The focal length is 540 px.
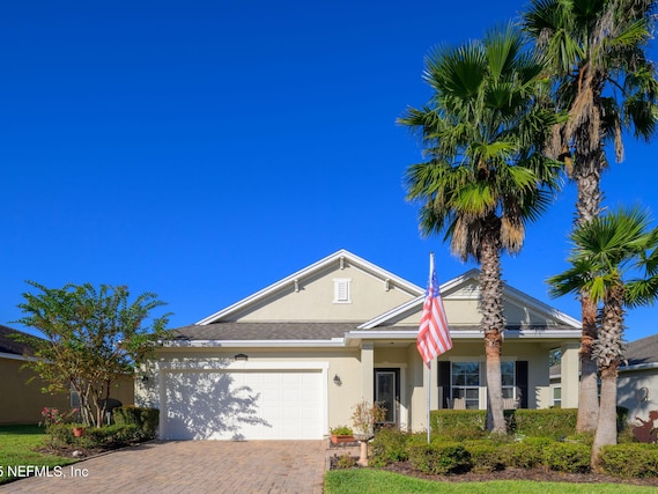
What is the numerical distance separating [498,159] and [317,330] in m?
7.89

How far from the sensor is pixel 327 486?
8.87 m

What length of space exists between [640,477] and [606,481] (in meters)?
0.65

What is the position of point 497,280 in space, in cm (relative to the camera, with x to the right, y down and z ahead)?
(408, 81, 1309)

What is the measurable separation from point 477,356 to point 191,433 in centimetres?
872

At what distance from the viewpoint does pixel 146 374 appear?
16455 mm

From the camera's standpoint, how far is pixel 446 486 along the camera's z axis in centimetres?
882

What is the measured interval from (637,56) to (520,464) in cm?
942

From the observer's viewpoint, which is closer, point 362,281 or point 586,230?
point 586,230

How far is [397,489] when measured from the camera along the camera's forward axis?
851 centimetres

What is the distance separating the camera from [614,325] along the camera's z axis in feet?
33.9

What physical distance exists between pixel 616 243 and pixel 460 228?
3.84m

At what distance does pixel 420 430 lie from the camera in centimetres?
1543

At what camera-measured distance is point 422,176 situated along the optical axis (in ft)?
44.3

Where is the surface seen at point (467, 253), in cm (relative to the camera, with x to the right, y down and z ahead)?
(356, 18, 1388)

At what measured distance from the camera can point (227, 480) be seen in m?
9.81

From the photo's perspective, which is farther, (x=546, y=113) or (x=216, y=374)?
(x=216, y=374)

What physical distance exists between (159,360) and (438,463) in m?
9.66

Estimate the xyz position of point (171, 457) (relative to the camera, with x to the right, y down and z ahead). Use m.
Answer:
(-3.61, 4.83, 12.45)

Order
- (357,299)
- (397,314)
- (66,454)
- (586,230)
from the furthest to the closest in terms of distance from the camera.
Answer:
(357,299)
(397,314)
(66,454)
(586,230)

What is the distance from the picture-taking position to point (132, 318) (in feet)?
47.3

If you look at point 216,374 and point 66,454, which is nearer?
point 66,454

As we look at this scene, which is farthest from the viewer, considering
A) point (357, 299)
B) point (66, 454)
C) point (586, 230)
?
point (357, 299)
